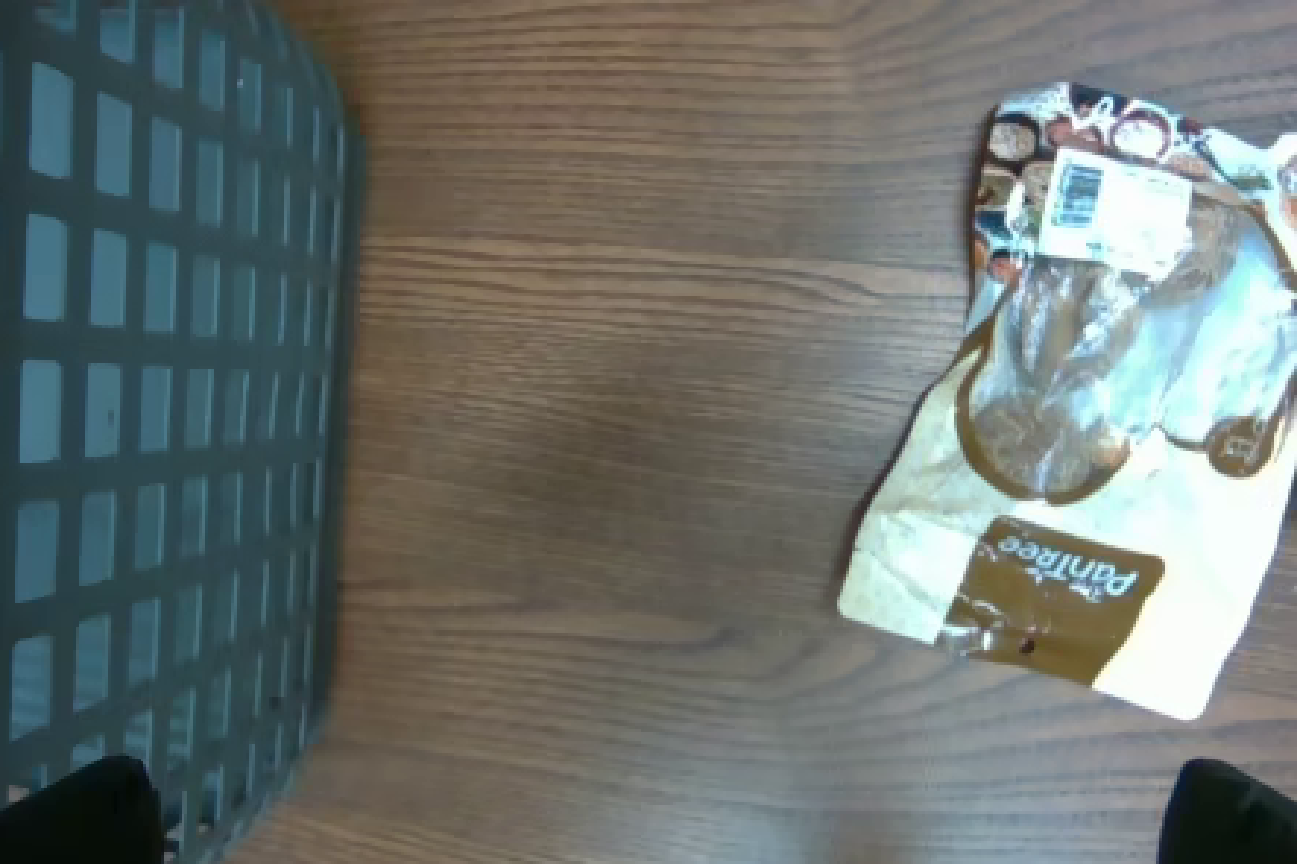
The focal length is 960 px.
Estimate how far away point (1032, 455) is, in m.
0.37
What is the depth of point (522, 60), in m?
0.43
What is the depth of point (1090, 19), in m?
0.38
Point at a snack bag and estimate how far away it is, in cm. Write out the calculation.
Position in the image: (1067, 537)
Endpoints: (1040, 670), (1216, 130)
Size in the image = √((1216 - 1040)² + (670 - 130)²) = 568 px
Real size ≈ 21.8 cm
Distance = focal length × real size / size in the image = 960 × 21.8 / 568 = 36.8 cm
